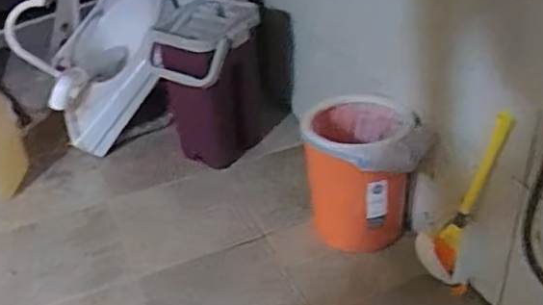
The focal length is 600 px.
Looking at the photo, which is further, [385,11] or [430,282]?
[385,11]

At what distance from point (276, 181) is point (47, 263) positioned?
22.41 inches

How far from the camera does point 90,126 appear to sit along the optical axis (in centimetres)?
170.6

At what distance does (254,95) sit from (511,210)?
0.819 metres

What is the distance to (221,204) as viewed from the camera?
1.516 meters

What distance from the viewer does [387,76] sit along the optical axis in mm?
1521

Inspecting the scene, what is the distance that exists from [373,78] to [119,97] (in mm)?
674

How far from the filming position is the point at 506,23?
102.7 cm

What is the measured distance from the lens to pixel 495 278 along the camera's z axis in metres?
1.118

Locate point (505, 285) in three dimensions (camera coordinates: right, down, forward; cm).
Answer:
(43.3, 24.6, 111.5)

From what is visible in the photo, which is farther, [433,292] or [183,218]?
[183,218]

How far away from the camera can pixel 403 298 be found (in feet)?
3.831

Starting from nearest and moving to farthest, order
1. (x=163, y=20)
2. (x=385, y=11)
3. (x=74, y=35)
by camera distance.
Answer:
(x=385, y=11) < (x=163, y=20) < (x=74, y=35)

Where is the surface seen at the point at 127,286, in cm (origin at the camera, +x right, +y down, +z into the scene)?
(-29.8, 27.7, 126.5)

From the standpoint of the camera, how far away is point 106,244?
1.367 metres

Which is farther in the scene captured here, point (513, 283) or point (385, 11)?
point (385, 11)

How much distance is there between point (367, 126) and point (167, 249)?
1.722 feet

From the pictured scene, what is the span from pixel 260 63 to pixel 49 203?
24.79 inches

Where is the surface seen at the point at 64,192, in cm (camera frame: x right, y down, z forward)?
(-52.1, 10.2, 154.0)

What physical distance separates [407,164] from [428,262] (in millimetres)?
203

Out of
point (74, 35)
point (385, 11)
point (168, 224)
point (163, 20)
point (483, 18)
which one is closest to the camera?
point (483, 18)

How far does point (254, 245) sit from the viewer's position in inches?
54.29

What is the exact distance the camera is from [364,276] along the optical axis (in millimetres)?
1259
